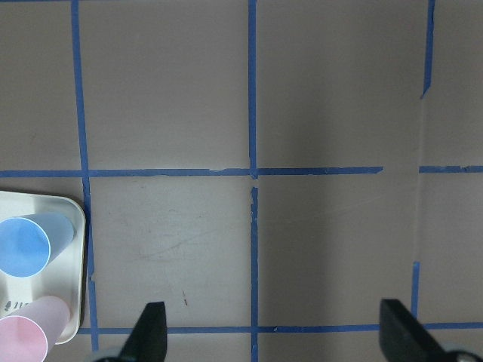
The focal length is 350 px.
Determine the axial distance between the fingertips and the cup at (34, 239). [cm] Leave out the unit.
32.2

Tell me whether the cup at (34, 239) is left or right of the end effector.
left

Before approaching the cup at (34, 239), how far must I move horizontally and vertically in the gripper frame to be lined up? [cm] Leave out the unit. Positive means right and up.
[-30.5, -5.7]

